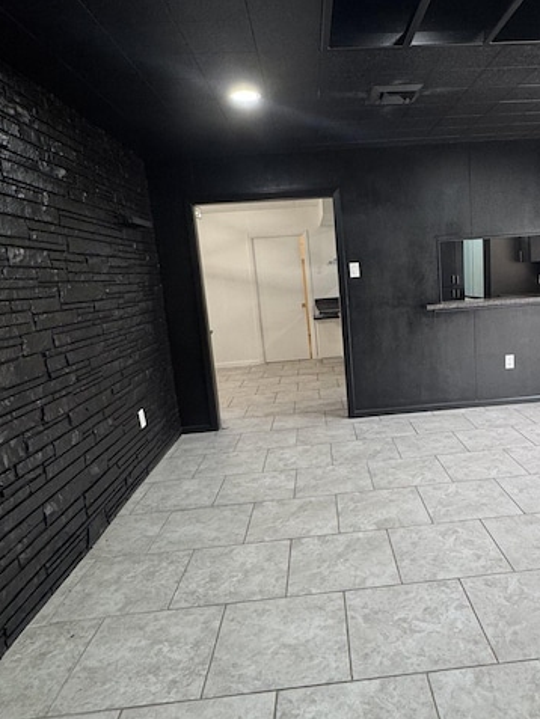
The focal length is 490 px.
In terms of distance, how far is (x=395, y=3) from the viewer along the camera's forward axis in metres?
2.35

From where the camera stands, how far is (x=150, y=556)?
2.70 meters

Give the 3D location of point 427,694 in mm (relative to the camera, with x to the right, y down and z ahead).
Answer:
(529, 1104, 1550)

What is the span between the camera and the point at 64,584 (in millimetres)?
2572

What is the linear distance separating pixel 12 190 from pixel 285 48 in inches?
57.9

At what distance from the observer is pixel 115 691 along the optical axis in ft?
5.99

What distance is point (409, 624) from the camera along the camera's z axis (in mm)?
1875

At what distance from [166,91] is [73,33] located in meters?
0.74

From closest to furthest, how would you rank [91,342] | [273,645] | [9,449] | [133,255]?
1. [273,645]
2. [9,449]
3. [91,342]
4. [133,255]

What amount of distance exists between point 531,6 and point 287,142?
225cm

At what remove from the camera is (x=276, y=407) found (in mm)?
5449

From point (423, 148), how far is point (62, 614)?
14.2 ft

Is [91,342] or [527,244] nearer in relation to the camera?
[91,342]

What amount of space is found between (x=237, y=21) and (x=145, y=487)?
2.86 m

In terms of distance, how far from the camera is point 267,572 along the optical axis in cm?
240

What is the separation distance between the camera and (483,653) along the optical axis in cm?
166

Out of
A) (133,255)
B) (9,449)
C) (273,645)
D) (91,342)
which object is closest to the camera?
(273,645)

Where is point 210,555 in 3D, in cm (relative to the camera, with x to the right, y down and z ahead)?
(-27, 101, 263)

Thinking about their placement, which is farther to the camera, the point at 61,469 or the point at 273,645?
the point at 61,469

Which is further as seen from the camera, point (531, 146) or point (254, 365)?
point (254, 365)

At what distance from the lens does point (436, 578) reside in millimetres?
2127

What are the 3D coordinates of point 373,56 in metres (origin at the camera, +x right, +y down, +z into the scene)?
(0.57, -1.61, 2.58)

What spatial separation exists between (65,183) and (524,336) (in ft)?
13.1
